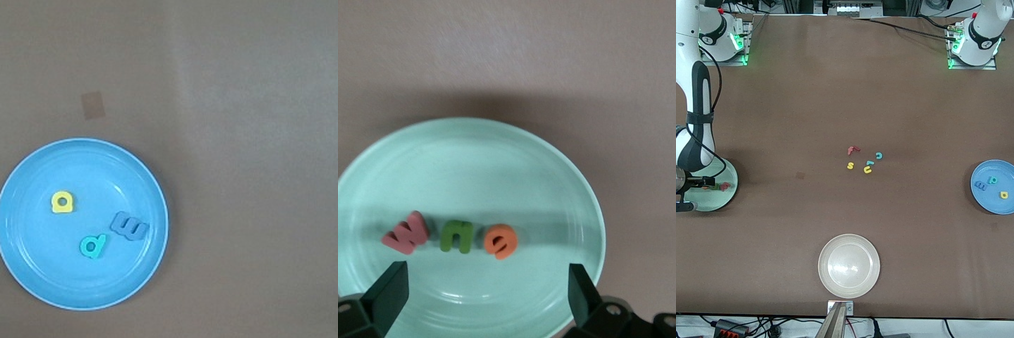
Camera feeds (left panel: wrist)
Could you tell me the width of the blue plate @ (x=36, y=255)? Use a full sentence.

The blue plate @ (x=36, y=255) has a width of 19.8 centimeters.

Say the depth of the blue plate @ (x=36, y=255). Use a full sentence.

The blue plate @ (x=36, y=255) appears at a camera distance of 55.4 centimeters.

